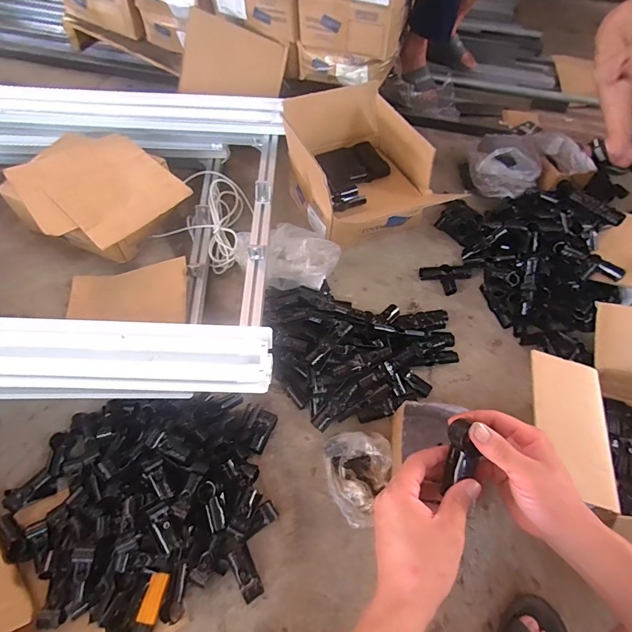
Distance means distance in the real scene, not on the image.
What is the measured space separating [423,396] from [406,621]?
56.3 cm

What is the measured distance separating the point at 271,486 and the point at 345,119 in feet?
3.272

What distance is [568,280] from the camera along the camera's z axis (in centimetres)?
92.5

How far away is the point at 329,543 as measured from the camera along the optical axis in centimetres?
71.1

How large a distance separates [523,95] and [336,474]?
161.2 cm

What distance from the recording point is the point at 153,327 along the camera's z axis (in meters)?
0.689

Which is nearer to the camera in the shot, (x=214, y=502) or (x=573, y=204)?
(x=214, y=502)

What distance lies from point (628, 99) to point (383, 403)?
53.15 inches

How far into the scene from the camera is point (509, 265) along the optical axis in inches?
38.71

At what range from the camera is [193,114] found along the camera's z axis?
3.688 feet

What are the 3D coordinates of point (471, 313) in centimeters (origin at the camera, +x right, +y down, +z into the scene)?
(39.7, -0.8, 98.1)

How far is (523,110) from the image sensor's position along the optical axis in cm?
151.2

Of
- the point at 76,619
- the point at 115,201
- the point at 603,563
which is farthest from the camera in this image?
the point at 115,201

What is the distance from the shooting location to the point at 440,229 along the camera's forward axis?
3.728 feet

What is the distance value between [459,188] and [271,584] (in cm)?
118.5

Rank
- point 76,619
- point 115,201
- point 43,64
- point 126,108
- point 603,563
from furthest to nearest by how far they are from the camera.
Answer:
point 43,64 → point 126,108 → point 115,201 → point 76,619 → point 603,563

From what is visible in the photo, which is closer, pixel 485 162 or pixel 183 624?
pixel 183 624

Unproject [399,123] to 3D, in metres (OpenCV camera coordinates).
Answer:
(0.228, -0.527, 1.051)

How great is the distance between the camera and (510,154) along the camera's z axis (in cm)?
117.6

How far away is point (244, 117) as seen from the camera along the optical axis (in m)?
1.100

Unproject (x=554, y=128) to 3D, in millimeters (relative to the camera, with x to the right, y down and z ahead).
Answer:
(940, -739, 1509)

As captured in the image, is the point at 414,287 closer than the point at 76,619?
No

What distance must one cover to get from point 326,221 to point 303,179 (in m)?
0.152
